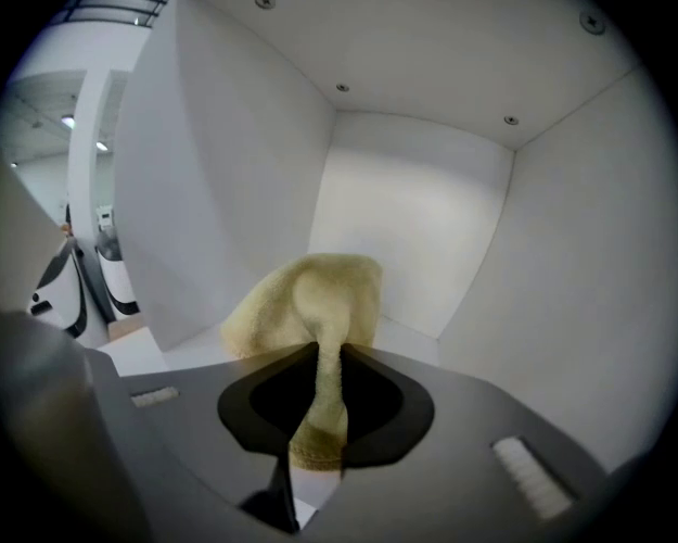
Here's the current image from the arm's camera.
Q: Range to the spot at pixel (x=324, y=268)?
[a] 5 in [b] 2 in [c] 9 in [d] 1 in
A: a
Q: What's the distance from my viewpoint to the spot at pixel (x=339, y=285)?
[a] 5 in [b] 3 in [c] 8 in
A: a
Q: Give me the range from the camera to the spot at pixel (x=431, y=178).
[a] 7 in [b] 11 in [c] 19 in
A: a
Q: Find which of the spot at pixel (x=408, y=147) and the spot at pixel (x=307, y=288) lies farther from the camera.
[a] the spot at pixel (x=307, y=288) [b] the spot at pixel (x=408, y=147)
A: b
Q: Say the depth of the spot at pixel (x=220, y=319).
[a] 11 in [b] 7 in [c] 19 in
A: b
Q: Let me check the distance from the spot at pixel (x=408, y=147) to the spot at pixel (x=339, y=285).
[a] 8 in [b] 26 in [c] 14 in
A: a
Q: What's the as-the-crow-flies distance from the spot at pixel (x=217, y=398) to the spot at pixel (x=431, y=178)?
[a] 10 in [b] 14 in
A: a
